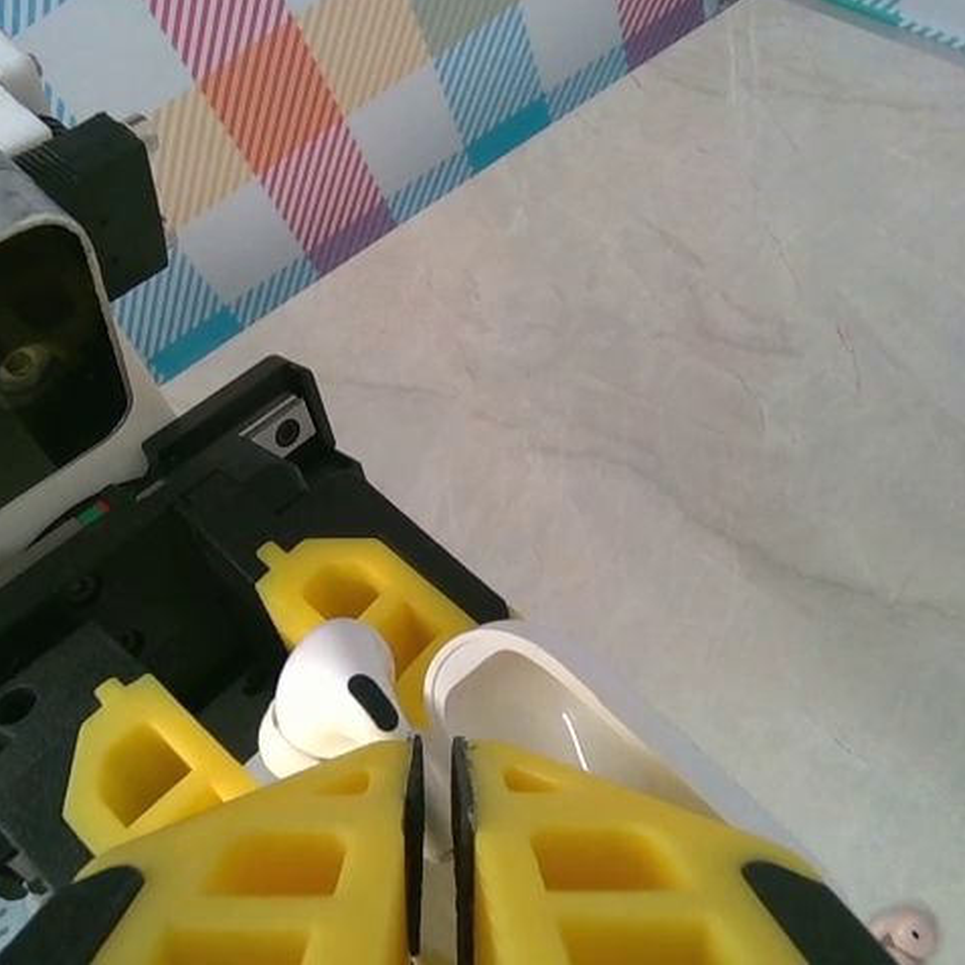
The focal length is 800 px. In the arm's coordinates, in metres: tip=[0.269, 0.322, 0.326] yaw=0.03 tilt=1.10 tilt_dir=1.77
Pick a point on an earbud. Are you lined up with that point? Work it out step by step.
Earbud: at (336, 692)
Spot straight below the gripper: (667, 963)
Offset right in the image ≈ -0.011 m
Offset up in the image ≈ 0.010 m
Image right, in the arm's axes = (cos(yaw), sin(yaw)) = (cos(0.03), sin(0.03)) = (1.000, 0.030)
Image up, in the arm's axes = (-sin(yaw), cos(yaw)) = (-0.030, 1.000)
Move = offset right · image right + offset up · image up = -0.011 · (1.000, 0.030) + 0.010 · (-0.030, 1.000) = (-0.011, 0.010) m
Goal = tip + move = (0.269, 0.322) + (-0.011, 0.010) = (0.258, 0.332) m
Length of the move = √((-0.011)² + 0.010²) = 0.015 m
Lined up (within 0.02 m)? 0.015 < 0.02, so yes
